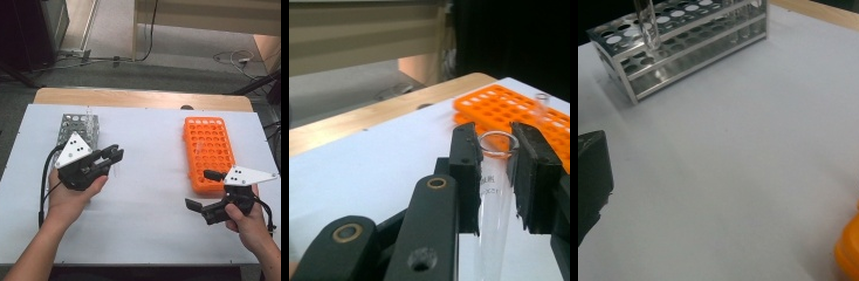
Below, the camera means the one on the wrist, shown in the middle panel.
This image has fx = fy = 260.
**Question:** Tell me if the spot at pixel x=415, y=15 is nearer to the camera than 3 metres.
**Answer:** yes

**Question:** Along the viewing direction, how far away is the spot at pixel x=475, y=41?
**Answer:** The depth is 1.44 metres.

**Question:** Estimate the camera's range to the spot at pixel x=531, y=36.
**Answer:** Around 1.19 metres.

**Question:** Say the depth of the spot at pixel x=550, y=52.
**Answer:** It's roughly 1.13 metres from the lens.

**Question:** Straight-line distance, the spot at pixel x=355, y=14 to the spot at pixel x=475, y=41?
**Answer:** About 0.68 metres, straight-line.

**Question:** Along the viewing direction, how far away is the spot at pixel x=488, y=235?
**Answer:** It's about 0.10 metres away.

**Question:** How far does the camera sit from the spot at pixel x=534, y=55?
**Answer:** Roughly 1.22 metres.

